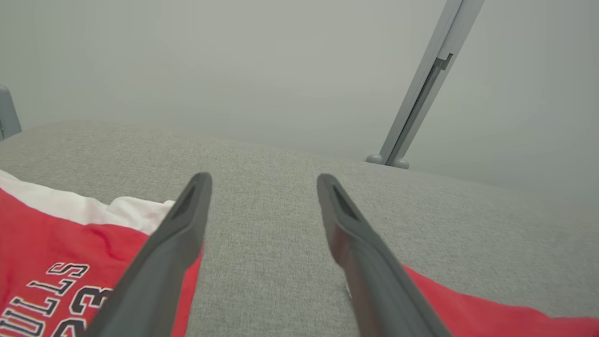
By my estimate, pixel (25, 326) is 135 millimeters from the camera.
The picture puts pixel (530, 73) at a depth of 624 millimeters.
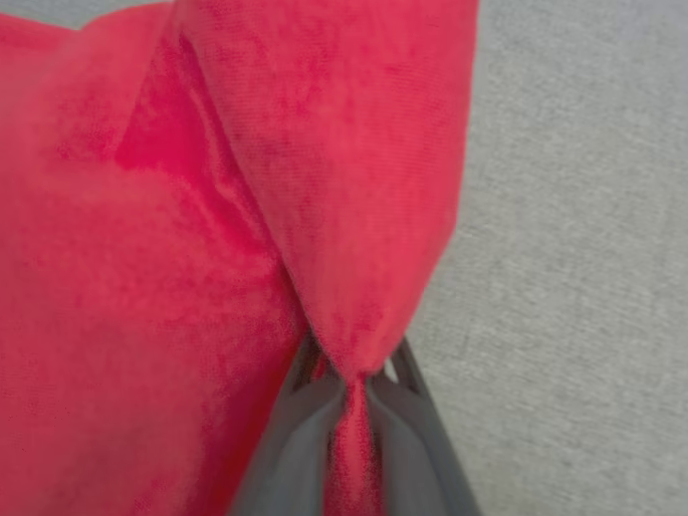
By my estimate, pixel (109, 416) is 117 millimeters from the camera.
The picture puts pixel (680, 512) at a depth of 150 millimeters.
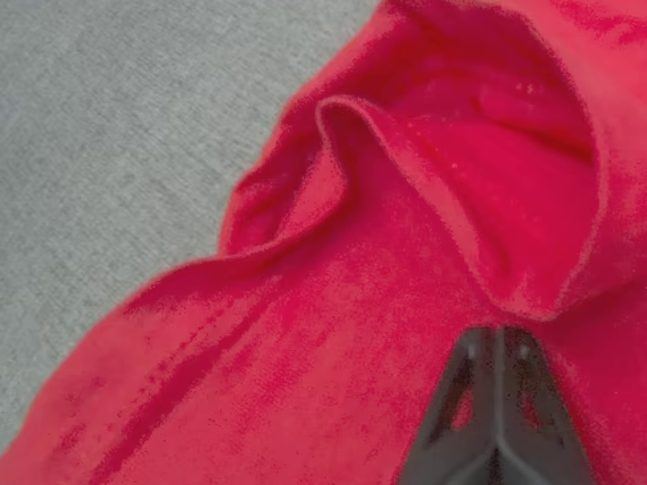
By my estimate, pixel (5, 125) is 251 millimeters from the camera.
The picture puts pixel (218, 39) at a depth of 217 millimeters.
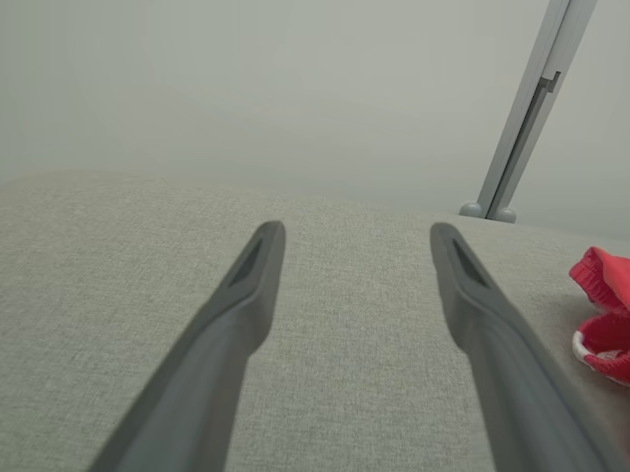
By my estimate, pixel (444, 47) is 561 millimeters from the camera.
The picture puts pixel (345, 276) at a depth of 308 millimeters.
